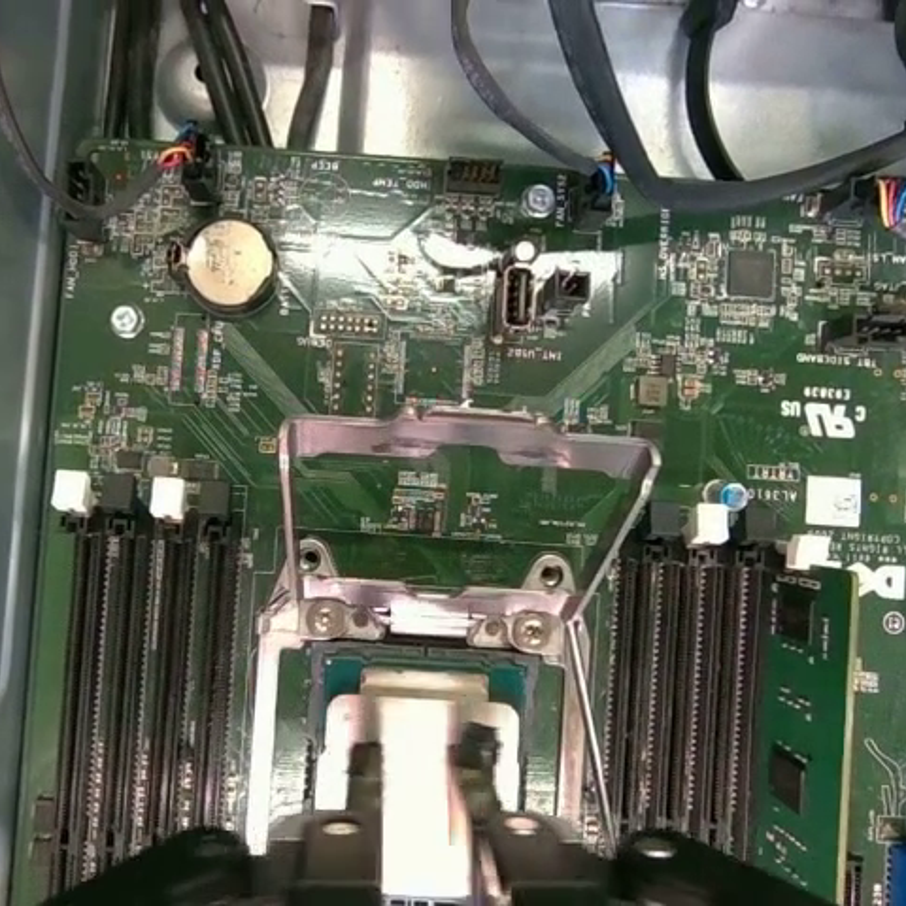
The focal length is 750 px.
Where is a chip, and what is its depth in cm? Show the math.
Position in the image: (750, 268)
Opposite edges: (727, 274), (774, 274)
Size in pixels = 774 − 727 = 47 px
Actual size ≈ 1.1 cm
Distance = focal length × actual size ÷ size in pixels = 750 × 1.1 ÷ 47 = 17.6 cm
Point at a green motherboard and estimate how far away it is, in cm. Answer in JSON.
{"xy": [784, 350], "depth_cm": 17.7}
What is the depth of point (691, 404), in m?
0.176
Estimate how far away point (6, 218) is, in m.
0.153
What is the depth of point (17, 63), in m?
0.152
